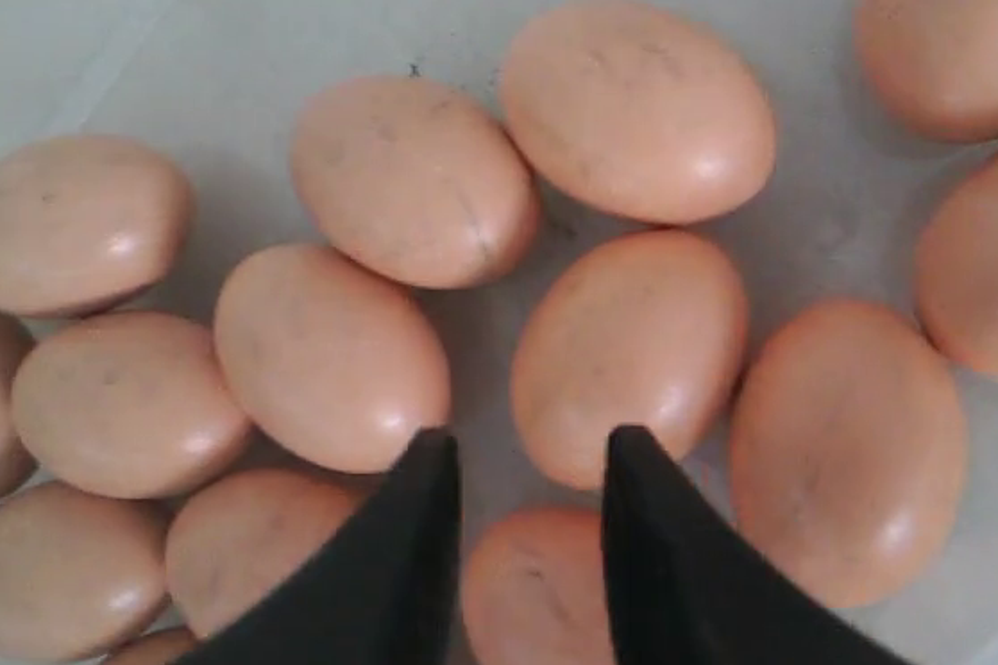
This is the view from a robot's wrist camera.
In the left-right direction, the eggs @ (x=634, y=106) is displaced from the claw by 2 cm to the right.
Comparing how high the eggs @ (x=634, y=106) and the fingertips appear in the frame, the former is higher.
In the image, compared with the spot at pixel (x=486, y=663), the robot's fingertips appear higher.
